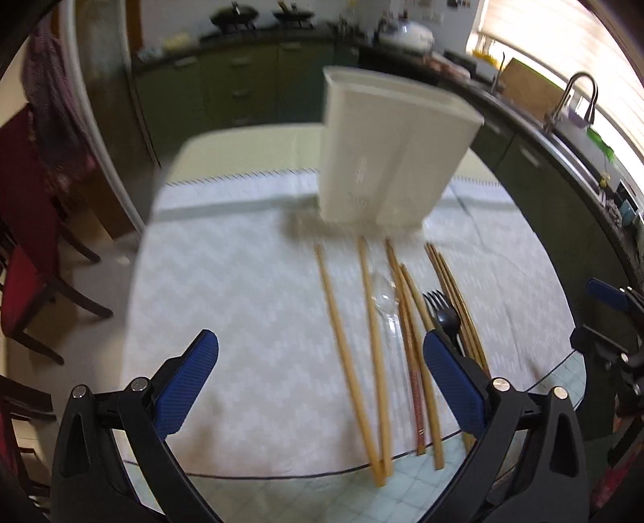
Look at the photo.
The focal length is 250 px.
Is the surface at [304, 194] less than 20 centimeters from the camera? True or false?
False.
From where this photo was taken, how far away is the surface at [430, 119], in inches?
6.5 inches.
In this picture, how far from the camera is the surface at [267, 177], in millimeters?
326 millimeters.
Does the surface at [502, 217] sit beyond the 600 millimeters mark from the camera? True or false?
False.
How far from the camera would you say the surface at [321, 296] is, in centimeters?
23.9 centimeters.
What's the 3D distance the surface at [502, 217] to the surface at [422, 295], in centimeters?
25.1 centimeters.
